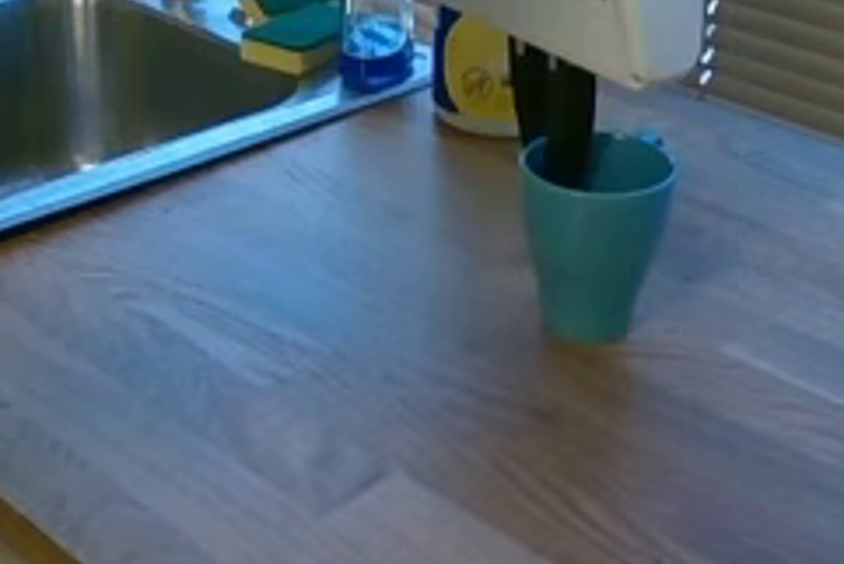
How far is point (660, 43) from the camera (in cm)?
62.7
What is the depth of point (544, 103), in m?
0.730
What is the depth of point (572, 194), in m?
0.755
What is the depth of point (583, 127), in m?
0.729
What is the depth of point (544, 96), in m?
0.727
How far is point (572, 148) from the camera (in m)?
0.734
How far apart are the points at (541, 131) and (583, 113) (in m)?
0.031
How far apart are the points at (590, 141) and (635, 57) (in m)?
0.111
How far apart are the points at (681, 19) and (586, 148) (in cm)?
12.4
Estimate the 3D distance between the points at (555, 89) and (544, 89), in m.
0.010
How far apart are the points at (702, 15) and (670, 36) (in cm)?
2.0
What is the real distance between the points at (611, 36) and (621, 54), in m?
0.010
